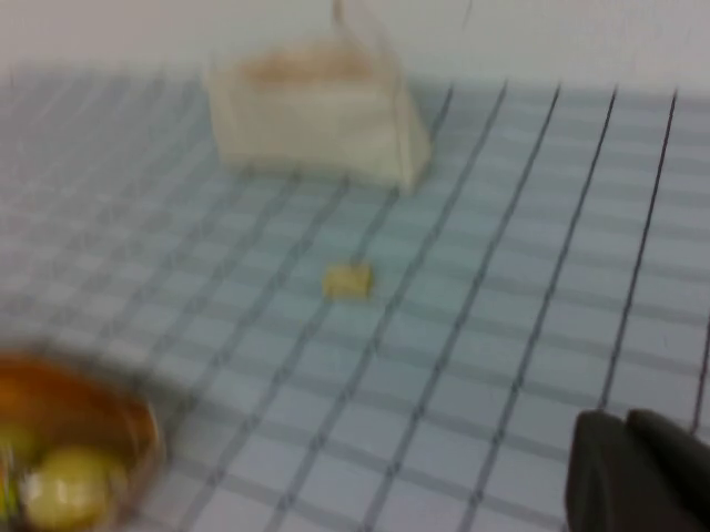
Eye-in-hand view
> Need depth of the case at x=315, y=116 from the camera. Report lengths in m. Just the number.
0.536
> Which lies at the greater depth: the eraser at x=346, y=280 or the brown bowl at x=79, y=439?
eraser
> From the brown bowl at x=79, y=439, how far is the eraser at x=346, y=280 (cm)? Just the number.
21.0
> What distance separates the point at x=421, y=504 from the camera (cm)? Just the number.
38.3
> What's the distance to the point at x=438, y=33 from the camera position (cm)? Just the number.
64.0
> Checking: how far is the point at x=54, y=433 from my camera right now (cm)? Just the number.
43.4
